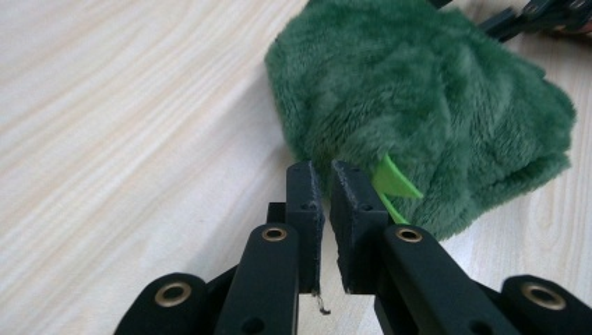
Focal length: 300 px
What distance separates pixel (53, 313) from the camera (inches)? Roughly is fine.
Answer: 5 in
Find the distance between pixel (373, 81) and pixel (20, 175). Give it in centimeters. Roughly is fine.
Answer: 19 cm
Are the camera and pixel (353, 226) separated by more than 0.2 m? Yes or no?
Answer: No
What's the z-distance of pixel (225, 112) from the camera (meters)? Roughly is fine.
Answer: 0.20 m
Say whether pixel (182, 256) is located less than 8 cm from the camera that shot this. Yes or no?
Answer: No
